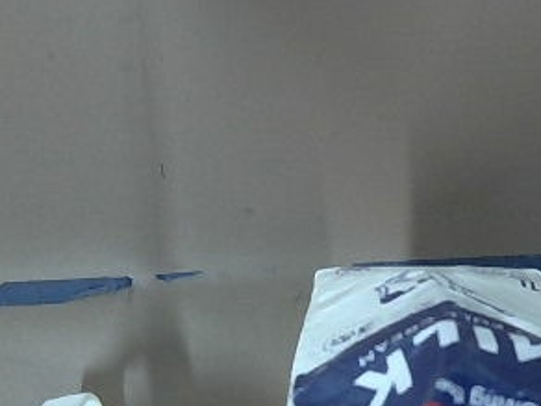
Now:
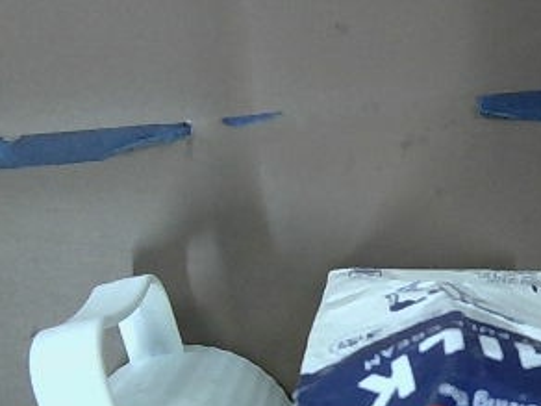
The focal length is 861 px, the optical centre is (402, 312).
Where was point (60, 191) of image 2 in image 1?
[30, 326]
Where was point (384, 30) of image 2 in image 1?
[282, 214]
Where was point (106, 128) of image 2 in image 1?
[68, 280]
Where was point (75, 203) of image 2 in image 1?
[40, 335]
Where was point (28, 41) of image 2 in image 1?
[15, 214]
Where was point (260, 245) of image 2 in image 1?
[182, 373]
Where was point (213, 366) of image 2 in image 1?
out of view
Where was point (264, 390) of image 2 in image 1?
out of view
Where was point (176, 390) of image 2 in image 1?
out of view
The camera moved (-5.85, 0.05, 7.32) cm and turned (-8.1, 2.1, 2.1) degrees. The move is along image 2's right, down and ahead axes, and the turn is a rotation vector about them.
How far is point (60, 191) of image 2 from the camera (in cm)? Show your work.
Match in image 1: (30, 326)
Lens distortion: small
Without the rotation = (30, 326) rotated by (8.1, -2.1, -2.1) degrees = (-12, 218)
Shift in x = -12 - 60 = -72 px
Pixels from centre = -12 - 402 = -414 px
Depth = (focal length * move right - pixels from centre * move ahead) / shift = (861 * (-5.85) - (-414) * 7.32) / (-72) = (-5036.85 - (-3030.48)) / (-72) = -2006.37 / (-72) = 27.9 cm
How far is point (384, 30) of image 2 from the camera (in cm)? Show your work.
Match in image 1: (282, 214)
Lens distortion: small
Without the rotation = (282, 214) rotated by (8.1, -2.1, -2.1) degrees = (240, 92)
Shift in x = 240 - 384 = -144 px
Pixels from centre = 240 - 402 = -162 px
Depth = (focal length * move right - pixels from centre * move ahead) / shift = (861 * (-5.85) - (-162) * 7.32) / (-144) = (-5036.85 - (-1185.84)) / (-144) = -3851.01 / (-144) = 26.7 cm
